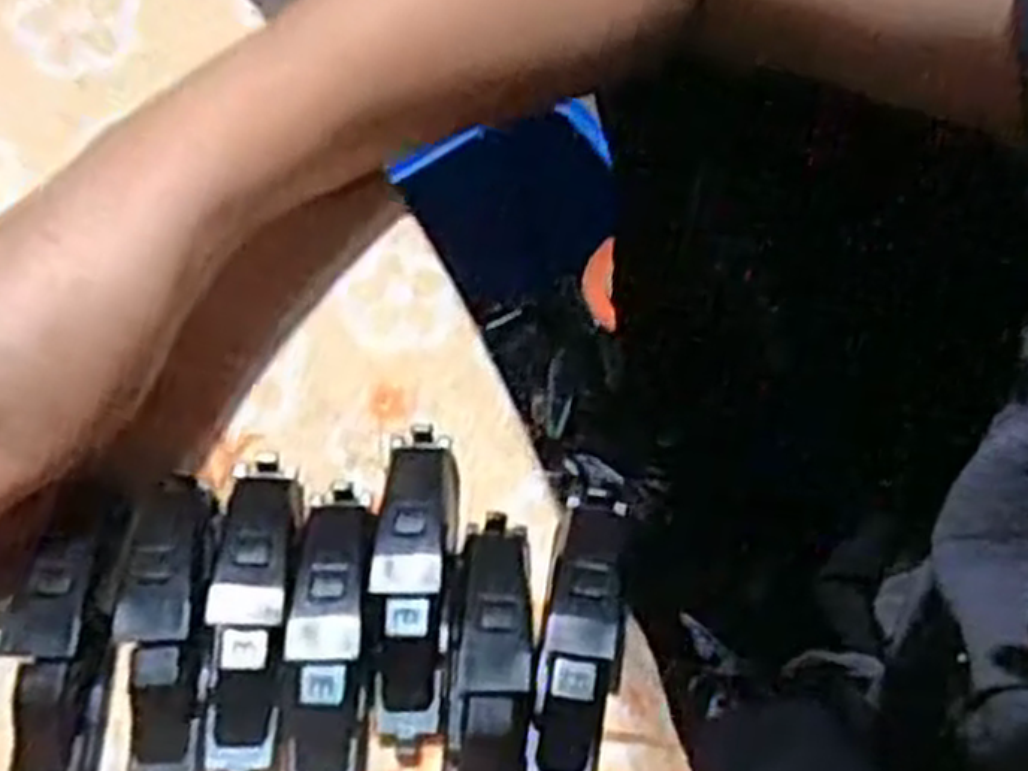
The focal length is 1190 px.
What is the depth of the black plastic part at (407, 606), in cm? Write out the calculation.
Edges: (426, 426), (397, 745)
Physical size: about 8.2 cm
Apparent size = sqrt((426 - 397)^2 + (745 - 426)^2) = 320 px
Depth = focal length * physical size / apparent size = 1190 * 8.2 / 320 = 30.5 cm
